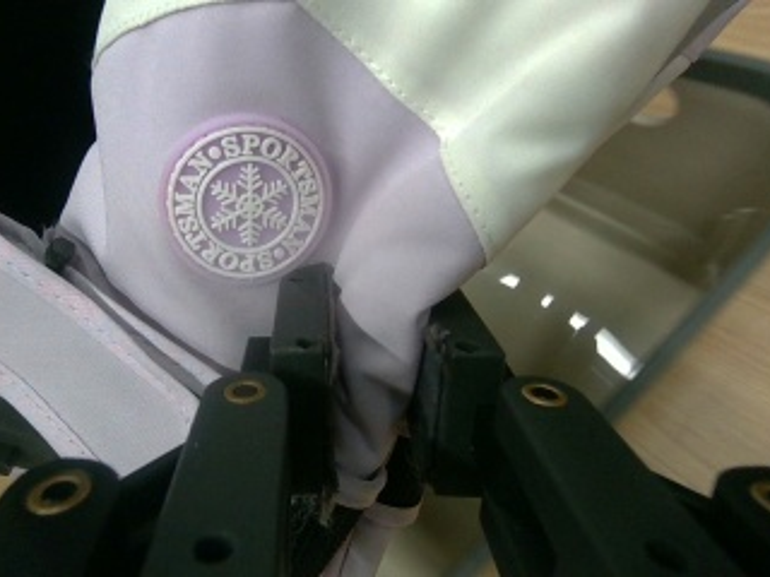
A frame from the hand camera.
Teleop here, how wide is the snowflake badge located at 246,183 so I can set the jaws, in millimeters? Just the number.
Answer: 26
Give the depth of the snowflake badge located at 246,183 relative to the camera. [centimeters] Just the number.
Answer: 8.4
